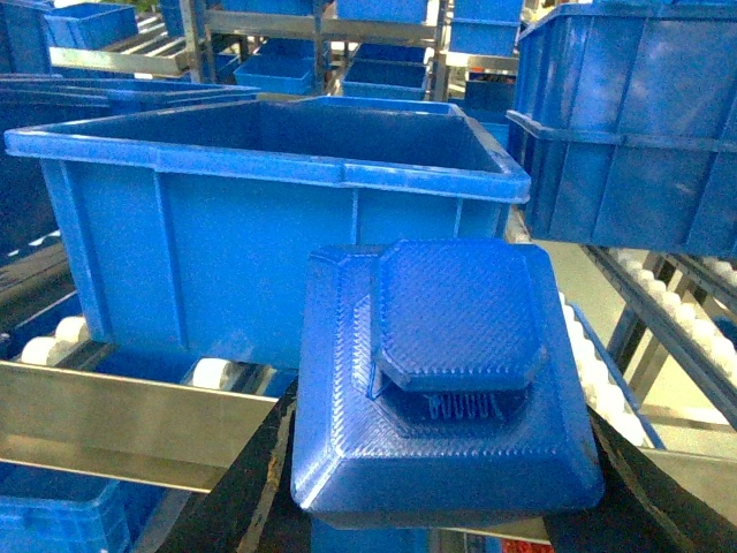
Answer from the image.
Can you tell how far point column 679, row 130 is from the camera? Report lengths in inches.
Depth: 24.7 inches.
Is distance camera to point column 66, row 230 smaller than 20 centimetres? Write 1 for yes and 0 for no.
0
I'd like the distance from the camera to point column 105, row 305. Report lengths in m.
Its depth is about 0.354 metres.
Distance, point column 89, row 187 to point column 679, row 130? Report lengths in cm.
69.7 centimetres
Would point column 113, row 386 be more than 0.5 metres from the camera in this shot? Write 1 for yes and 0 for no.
0
